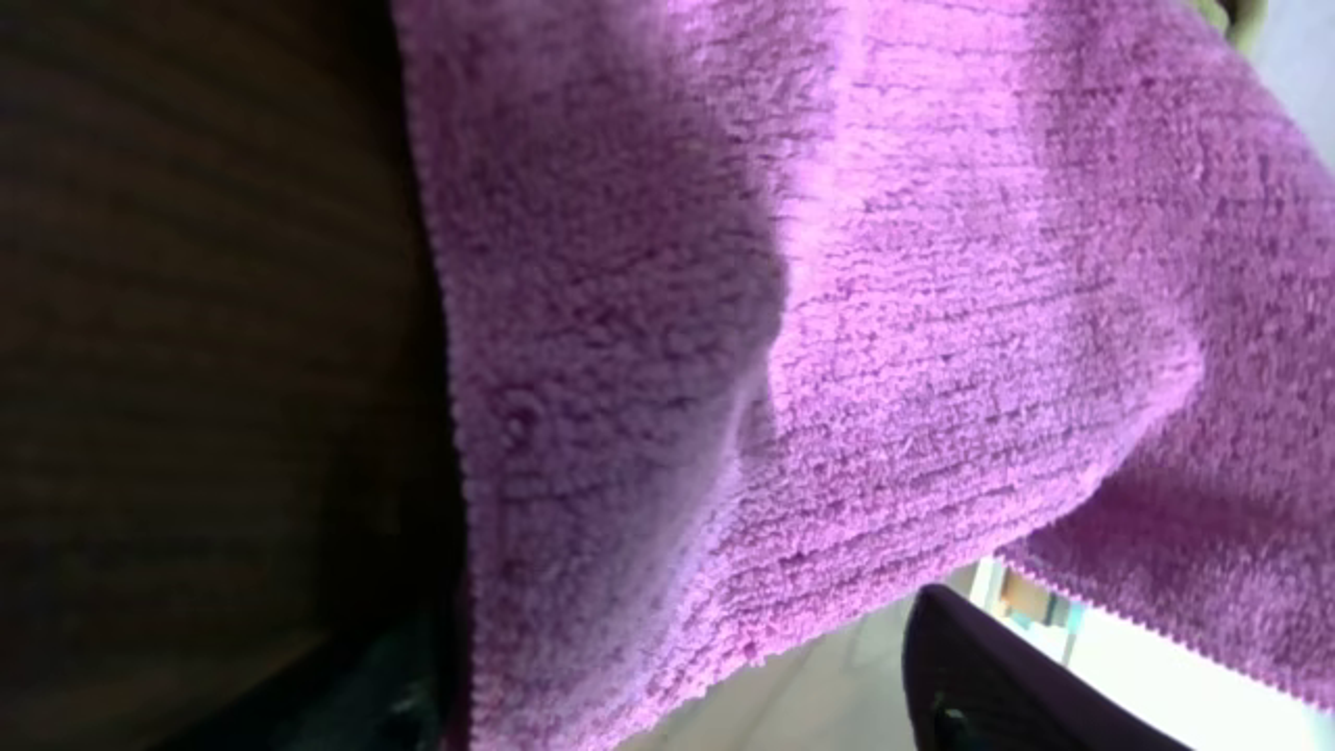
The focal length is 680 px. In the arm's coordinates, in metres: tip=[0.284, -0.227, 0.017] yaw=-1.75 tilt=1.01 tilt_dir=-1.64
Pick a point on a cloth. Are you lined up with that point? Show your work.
Cloth: at (883, 253)
Spot straight below the gripper: (665, 616)
Offset right in the image: about 0.062 m
Offset up in the image: about 0.043 m
Image right, in the arm's axes = (cos(yaw), sin(yaw)) = (cos(-1.75), sin(-1.75)) = (-0.178, -0.984)
Image up, in the arm's axes = (-sin(yaw), cos(yaw)) = (0.984, -0.178)
Move = offset right * image right + offset up * image up = 0.062 * (-0.178, -0.984) + 0.043 * (0.984, -0.178) = (0.031, -0.069) m
Target = tip + move = (0.284, -0.227) + (0.031, -0.069) = (0.315, -0.296) m
Distance to move = sqrt(0.031^2 + (-0.069)^2) = 0.076 m
Lined up (within 0.02 m)? 0.076 >= 0.02, so no
